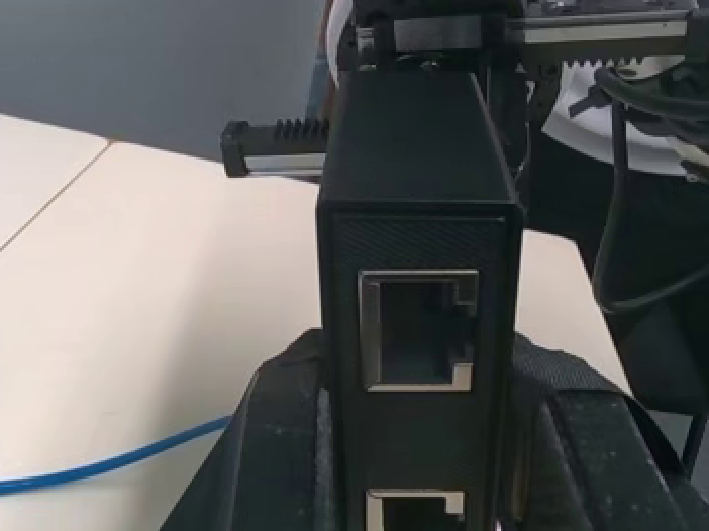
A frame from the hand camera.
The camera depth at pixel <207, 221> is 53.5 centimeters.
Along the camera's viewing axis, pixel <132, 334> is 40.7 centimeters out.
The distance separating pixel <207, 221> and pixel <499, 85> is roughly 39.2 centimeters.
The direct distance between pixel <132, 334> and pixel <378, 303> works out to 34.9 centimeters.
From where the picture was taken, pixel <87, 453> is about 33.0 centimeters away.
From the viewpoint of this photo, pixel <378, 303> is 8.0 centimeters away.
The image puts pixel <499, 85> at a depth of 16.5 centimeters.
The camera is separated from pixel <451, 9> by 15.6 centimeters.
